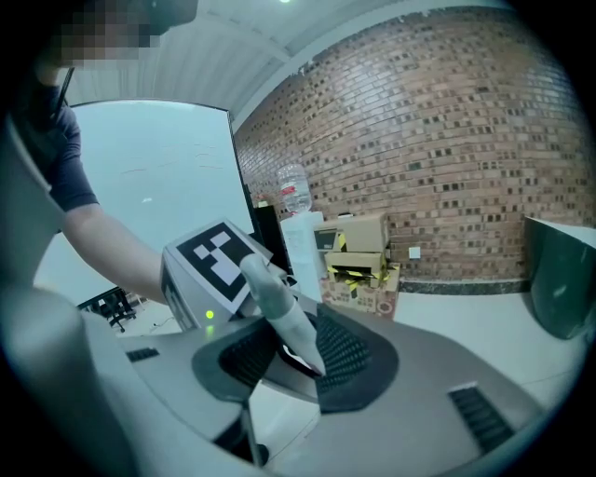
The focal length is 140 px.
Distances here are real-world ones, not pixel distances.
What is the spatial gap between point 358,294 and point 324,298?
332 millimetres

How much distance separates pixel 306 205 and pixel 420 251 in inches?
39.89

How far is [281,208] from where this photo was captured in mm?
1733

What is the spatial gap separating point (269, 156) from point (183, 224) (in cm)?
143.0

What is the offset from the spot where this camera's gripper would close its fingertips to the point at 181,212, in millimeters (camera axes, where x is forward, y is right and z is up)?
(420, -528, 158)

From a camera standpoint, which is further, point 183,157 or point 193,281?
point 183,157

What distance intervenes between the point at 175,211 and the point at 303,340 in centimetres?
71.9

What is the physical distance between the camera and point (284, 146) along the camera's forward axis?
4.634 feet

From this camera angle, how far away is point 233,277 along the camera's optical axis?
0.320ft

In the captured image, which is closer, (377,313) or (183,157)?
(183,157)

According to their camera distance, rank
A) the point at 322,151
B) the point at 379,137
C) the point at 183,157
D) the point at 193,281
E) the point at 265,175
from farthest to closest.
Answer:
the point at 265,175, the point at 322,151, the point at 379,137, the point at 183,157, the point at 193,281

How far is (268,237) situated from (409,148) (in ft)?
5.495

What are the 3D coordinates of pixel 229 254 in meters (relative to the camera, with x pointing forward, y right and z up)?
(0.107, -0.056, -0.016)

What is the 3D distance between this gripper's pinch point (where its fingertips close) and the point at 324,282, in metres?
1.053

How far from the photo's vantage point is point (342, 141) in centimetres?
102.7

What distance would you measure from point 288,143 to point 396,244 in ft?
4.803

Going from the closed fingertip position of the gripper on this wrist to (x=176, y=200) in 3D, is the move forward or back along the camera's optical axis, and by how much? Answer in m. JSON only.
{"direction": "forward", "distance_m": 0.402}

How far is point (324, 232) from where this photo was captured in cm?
105.1

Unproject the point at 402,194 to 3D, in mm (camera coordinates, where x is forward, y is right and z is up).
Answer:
(875, 776, 309)

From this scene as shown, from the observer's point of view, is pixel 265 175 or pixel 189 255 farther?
pixel 265 175

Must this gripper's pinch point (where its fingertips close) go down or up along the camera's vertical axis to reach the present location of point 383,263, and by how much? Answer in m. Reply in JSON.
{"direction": "down", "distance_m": 0.132}

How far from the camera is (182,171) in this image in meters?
0.523

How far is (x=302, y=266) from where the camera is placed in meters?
1.247

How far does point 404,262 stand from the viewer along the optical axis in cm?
99.2

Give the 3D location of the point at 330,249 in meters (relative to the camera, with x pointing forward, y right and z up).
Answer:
(1.055, 0.245, -0.102)

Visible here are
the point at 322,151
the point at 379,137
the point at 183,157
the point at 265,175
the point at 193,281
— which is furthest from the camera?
the point at 265,175

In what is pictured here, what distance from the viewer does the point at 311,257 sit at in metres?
1.142
